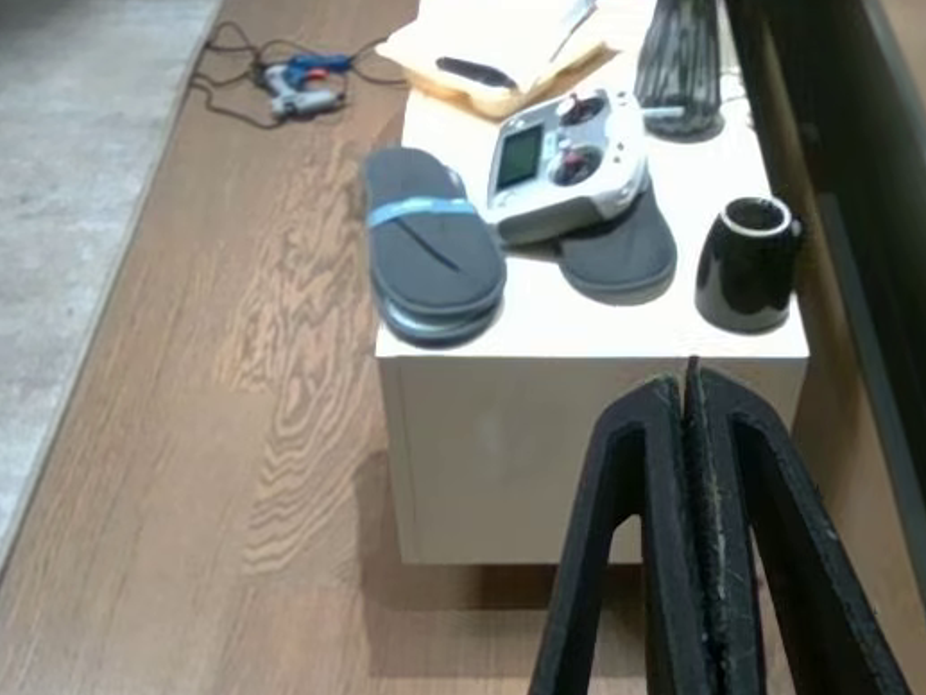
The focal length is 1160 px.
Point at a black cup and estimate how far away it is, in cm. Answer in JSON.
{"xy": [751, 253], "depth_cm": 99.2}
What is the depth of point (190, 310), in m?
1.623
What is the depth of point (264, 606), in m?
1.293
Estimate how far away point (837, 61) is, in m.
1.235
